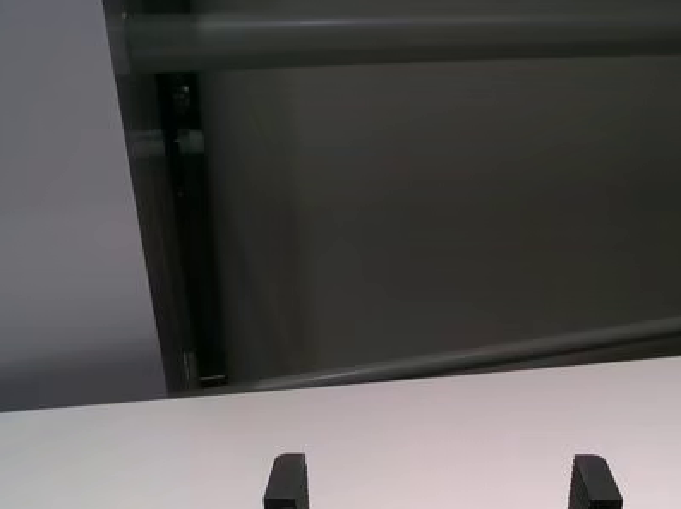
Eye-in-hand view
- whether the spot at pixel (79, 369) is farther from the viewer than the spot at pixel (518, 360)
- nope
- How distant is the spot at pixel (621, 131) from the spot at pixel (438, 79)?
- 11.1 in
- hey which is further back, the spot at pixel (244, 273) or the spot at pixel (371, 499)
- the spot at pixel (244, 273)
